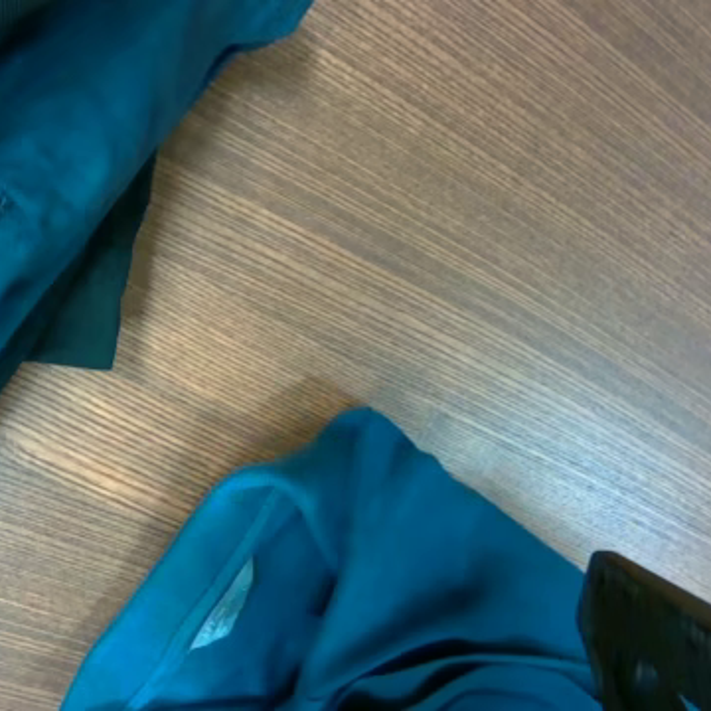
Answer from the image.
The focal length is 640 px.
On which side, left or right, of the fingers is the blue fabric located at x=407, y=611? My answer: right.
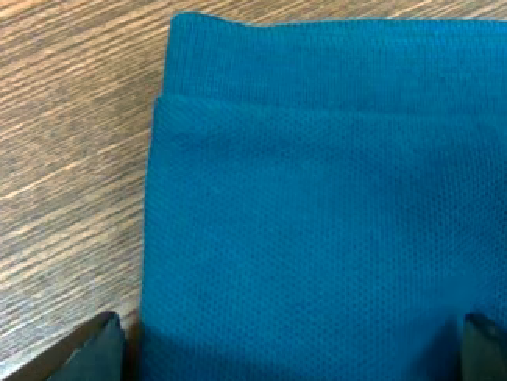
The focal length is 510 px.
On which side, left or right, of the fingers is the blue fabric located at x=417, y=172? My answer: right.
